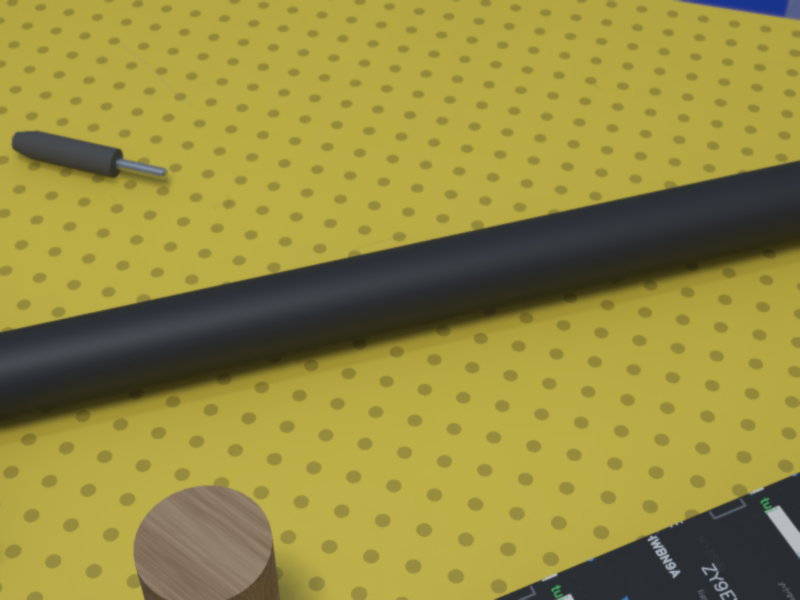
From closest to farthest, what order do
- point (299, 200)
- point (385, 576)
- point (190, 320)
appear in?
1. point (385, 576)
2. point (190, 320)
3. point (299, 200)

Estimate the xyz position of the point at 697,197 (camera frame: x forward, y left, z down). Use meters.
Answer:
(0.426, -0.091, -0.031)

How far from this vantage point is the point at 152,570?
0.307 m

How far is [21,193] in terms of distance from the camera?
1.521 ft

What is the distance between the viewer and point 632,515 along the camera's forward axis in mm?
381

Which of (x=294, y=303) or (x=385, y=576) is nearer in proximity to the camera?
(x=385, y=576)

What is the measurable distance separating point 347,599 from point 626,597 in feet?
0.238

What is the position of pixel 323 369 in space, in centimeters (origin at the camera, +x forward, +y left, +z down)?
(41.5, 2.3, 2.1)

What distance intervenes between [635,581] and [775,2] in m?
1.497

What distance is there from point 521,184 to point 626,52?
0.268 ft

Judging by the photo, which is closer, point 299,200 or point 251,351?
point 251,351

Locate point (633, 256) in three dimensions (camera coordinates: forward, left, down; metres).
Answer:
(0.421, -0.070, -0.013)

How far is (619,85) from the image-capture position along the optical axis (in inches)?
19.70

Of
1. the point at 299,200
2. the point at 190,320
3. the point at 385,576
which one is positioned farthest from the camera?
the point at 299,200

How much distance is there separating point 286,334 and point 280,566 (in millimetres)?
68

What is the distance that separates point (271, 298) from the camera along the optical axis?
40.0 centimetres

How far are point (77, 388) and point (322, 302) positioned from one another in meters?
0.073

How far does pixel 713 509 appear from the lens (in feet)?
1.188

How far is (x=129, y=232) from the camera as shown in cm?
45.2

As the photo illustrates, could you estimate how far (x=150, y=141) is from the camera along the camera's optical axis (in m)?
0.480

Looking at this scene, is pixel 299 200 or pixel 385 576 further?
pixel 299 200

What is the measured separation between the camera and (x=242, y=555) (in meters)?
0.309

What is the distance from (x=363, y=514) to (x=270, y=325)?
61 mm
